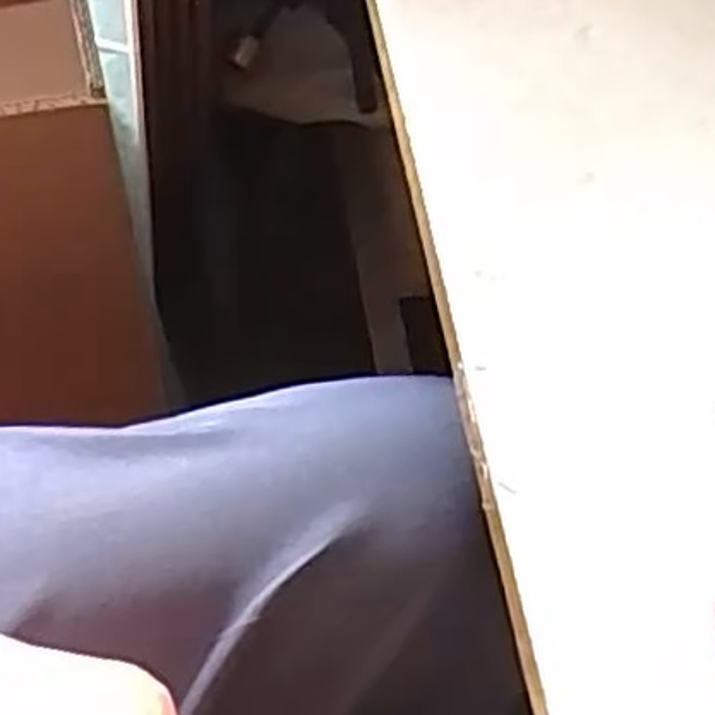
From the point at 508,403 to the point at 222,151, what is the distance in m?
0.69

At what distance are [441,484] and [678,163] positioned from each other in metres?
0.13

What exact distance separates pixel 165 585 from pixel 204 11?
696 millimetres

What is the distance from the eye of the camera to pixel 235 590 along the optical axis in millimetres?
320

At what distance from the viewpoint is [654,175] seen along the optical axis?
14.32 inches

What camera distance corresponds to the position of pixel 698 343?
335mm

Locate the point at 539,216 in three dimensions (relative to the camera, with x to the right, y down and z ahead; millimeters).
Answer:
(57, -44, 354)

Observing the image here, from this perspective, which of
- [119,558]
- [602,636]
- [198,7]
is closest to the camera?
[602,636]

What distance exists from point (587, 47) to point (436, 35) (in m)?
0.05

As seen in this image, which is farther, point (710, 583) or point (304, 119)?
point (304, 119)

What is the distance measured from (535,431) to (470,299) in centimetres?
4.6

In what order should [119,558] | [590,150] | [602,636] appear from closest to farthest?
1. [602,636]
2. [119,558]
3. [590,150]

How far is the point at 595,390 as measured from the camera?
0.33 meters

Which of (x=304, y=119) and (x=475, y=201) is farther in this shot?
(x=304, y=119)

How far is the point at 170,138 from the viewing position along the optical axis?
38.19 inches

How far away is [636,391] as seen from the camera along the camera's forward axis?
327mm

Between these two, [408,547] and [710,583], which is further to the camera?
[408,547]

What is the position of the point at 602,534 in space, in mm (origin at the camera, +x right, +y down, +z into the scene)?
(66, 47, 304)

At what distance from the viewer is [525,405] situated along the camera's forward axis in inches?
12.67

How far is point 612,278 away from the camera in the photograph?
34.5cm

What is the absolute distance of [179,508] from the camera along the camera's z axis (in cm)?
33.1

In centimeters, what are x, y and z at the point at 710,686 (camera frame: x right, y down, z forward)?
(8.9, 8.3, 28.7)

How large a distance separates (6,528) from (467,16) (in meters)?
0.23
